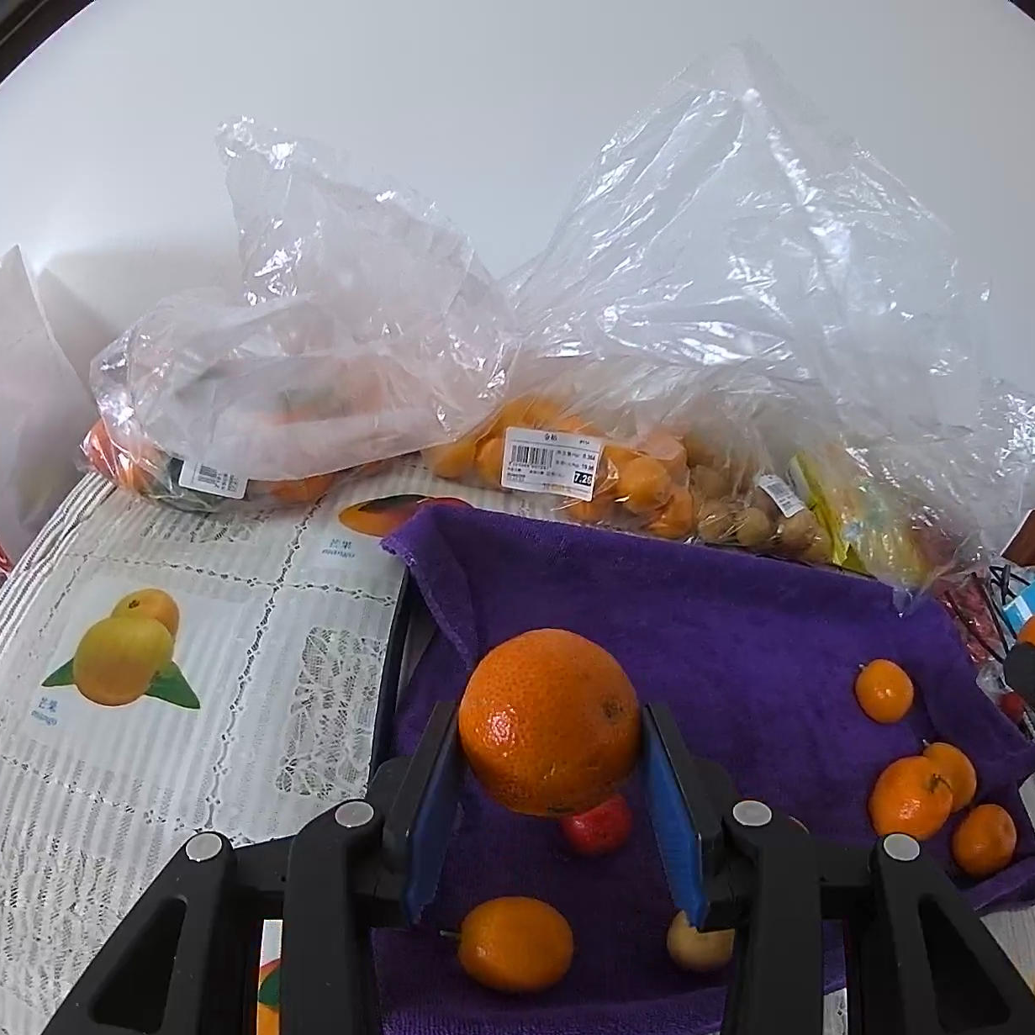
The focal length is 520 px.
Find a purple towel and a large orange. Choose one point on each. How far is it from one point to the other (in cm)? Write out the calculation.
Purple towel: pixel (729, 623), depth ≈ 26.9 cm
Large orange: pixel (550, 721), depth ≈ 9.8 cm
Offset across the image ≈ 9.7 cm
Depth offset = 26.9 − 9.8 = 17.1 cm
Distance = √(offset across the image² + depth offset²) = √(9.7² + 17.1²) = 19.7 cm
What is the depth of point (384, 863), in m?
0.069
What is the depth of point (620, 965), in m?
0.138
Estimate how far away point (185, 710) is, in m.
0.164
